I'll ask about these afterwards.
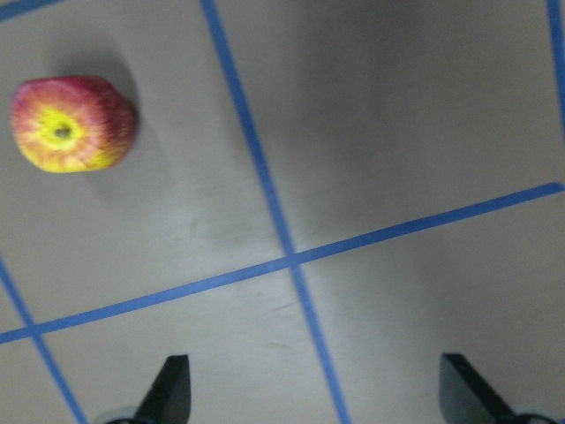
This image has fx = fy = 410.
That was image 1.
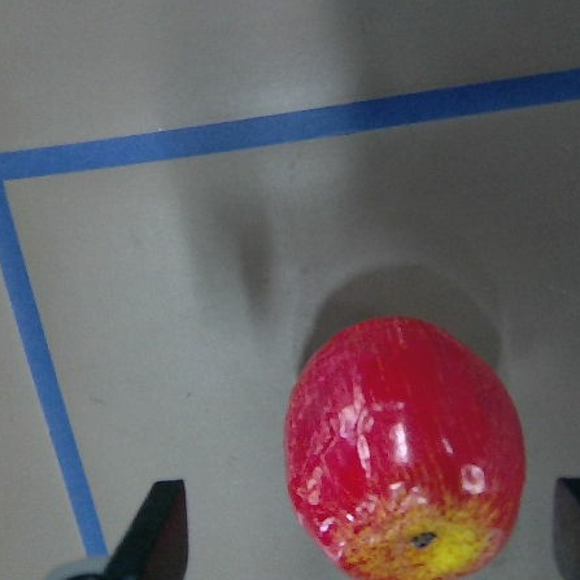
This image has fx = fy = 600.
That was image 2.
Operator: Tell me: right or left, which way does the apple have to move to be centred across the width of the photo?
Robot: Left
